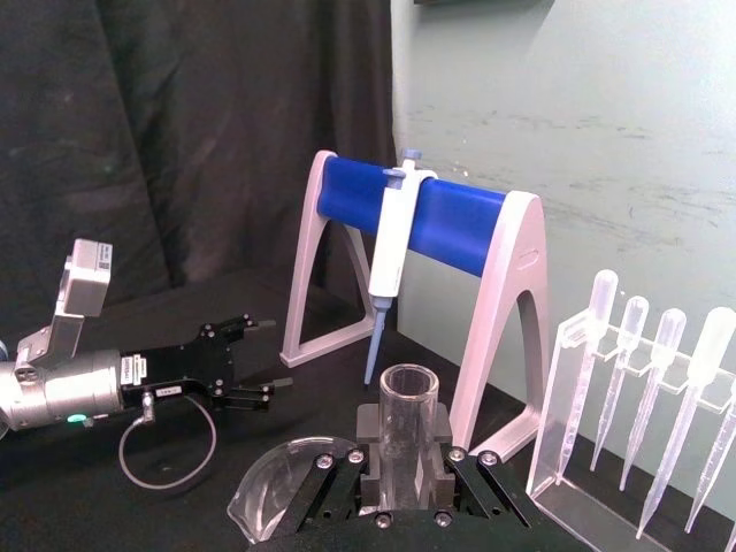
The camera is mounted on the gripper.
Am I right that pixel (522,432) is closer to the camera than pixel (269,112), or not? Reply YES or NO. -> YES.
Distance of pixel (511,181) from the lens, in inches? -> ~31.4 inches.
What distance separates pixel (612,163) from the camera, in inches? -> ~26.0 inches.
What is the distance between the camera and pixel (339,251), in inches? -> ~40.1 inches.
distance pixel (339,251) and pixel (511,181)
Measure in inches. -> ~15.8 inches.
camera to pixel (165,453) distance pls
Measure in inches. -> ~18.6 inches.
